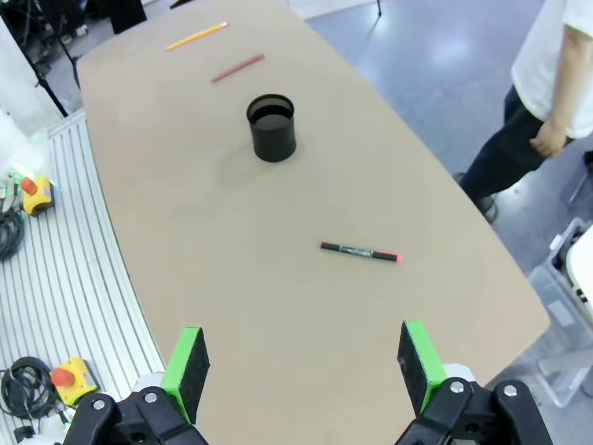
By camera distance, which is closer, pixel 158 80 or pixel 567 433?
pixel 158 80

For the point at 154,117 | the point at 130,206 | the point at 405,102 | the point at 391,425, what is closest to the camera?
the point at 391,425

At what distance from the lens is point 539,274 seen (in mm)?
1310

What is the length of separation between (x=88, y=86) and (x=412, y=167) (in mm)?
823

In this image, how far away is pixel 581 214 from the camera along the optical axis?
159.0 centimetres

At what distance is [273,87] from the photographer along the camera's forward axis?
0.75m

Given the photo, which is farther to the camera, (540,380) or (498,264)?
(540,380)

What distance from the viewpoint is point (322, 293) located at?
22.17 inches

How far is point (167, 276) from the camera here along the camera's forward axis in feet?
1.92

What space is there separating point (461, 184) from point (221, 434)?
1365 millimetres

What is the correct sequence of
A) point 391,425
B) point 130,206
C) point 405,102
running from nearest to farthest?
point 391,425 < point 130,206 < point 405,102

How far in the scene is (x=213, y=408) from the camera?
492mm

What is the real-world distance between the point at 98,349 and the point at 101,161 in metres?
0.40

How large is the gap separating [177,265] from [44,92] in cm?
103.6

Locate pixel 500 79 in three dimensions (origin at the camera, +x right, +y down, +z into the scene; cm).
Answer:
(134.9, -95.4, 201.0)

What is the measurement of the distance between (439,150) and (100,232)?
161.5 cm

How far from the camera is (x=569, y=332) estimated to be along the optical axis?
126.3 cm

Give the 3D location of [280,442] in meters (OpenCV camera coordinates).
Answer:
(-0.024, 0.325, 0.468)

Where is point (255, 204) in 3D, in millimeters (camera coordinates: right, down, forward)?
(-72, -32, 635)

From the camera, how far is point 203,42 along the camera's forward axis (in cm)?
83.8

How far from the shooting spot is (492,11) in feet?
7.81

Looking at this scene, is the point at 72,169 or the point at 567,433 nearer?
the point at 72,169

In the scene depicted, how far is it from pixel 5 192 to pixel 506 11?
11.697 ft
